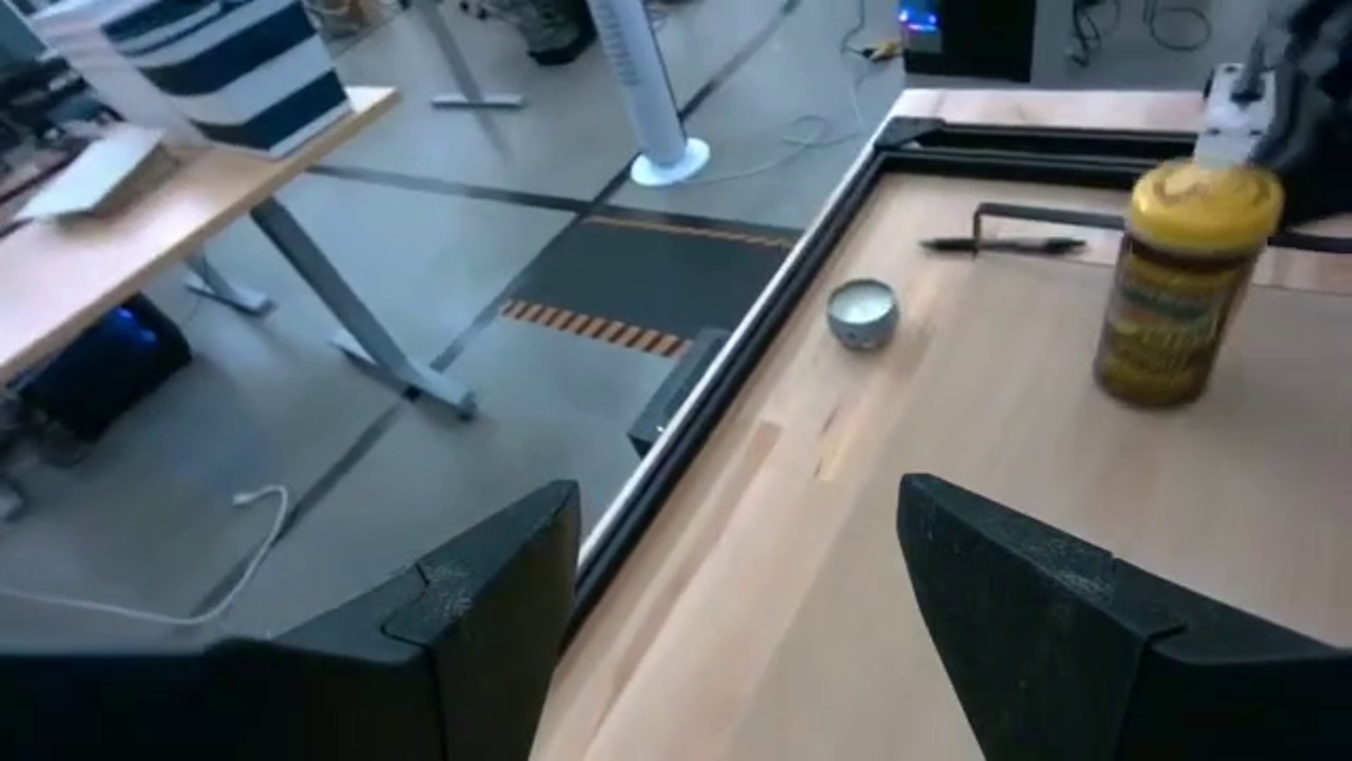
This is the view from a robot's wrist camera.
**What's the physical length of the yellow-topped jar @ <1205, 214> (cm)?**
10.5

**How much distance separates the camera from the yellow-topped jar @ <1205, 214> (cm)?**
25.9

